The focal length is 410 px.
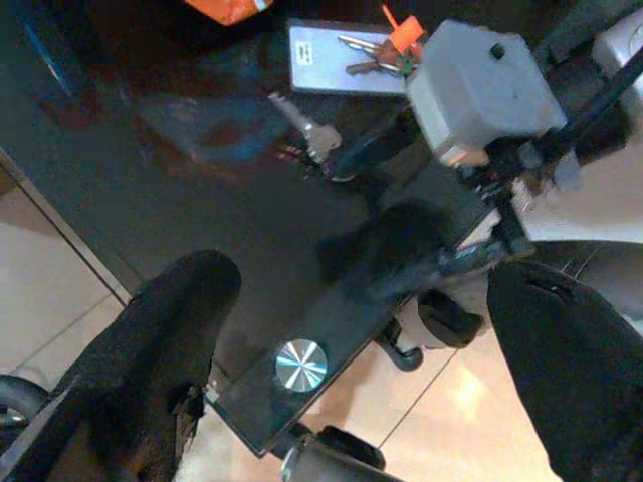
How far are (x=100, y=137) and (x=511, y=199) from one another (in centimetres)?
23.8

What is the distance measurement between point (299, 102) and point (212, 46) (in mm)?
71

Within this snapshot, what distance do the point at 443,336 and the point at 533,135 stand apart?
39.1 centimetres

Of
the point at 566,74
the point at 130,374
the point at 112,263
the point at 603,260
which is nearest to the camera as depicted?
the point at 130,374

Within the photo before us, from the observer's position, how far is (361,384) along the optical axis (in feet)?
2.585

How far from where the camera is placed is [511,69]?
0.152 m

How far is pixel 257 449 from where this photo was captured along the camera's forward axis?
0.226 m

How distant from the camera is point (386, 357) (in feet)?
2.637

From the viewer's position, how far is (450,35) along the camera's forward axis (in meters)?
0.142

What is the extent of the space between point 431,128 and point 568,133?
46mm

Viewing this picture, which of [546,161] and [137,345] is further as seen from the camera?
[546,161]

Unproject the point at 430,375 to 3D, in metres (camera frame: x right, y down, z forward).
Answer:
(0.212, 0.265, 0.808)

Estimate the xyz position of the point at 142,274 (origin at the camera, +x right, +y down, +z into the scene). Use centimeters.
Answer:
(-10.7, 2.0, 24.2)

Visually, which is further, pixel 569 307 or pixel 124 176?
pixel 124 176

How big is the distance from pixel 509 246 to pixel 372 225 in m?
0.103

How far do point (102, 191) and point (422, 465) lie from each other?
0.773 meters

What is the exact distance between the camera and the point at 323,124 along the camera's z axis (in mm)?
277

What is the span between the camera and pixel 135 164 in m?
0.254

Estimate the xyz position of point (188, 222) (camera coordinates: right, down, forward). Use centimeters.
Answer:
(-8.3, -1.2, 25.2)

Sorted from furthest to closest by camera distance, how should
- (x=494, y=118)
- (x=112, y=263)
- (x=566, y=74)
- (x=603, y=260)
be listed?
(x=603, y=260), (x=112, y=263), (x=566, y=74), (x=494, y=118)

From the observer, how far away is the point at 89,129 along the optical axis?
0.835ft

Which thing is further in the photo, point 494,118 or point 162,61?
point 162,61

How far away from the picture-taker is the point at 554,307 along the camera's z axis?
0.077m
